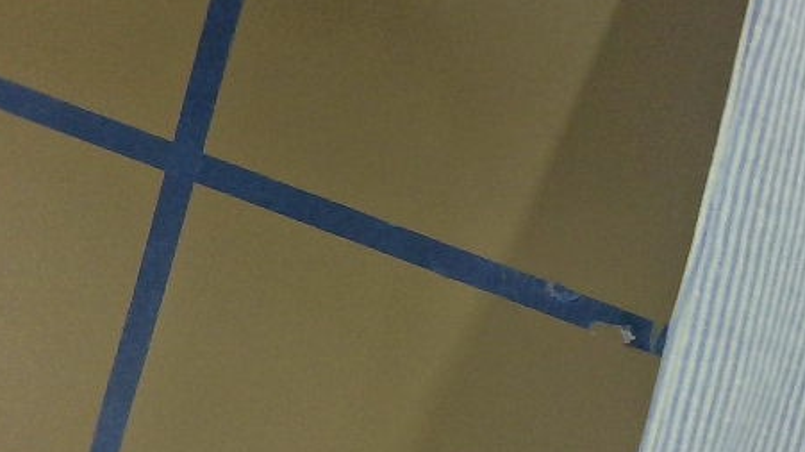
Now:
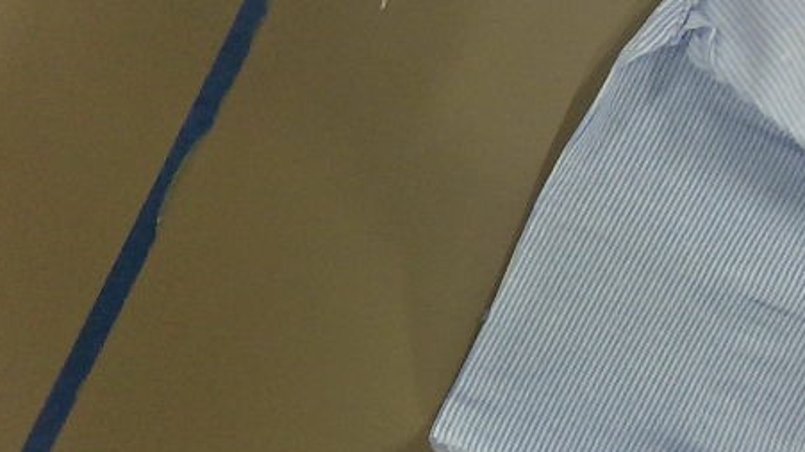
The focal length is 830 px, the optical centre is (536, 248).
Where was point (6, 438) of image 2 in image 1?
out of view
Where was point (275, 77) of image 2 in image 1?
out of view
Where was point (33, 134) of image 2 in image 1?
out of view
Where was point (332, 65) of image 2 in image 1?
out of view
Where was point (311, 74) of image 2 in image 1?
out of view
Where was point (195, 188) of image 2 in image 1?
out of view
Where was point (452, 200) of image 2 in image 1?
out of view
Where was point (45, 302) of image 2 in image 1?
out of view
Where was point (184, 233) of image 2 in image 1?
out of view
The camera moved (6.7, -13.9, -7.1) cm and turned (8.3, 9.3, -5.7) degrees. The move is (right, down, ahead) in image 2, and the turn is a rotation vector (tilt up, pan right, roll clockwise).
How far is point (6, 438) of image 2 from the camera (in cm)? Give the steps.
Same point in image 1: out of view, so can't triangulate
Depth ≈ 31.0 cm
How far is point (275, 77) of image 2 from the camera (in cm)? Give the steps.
Same point in image 1: out of view, so can't triangulate
Depth ≈ 31.2 cm
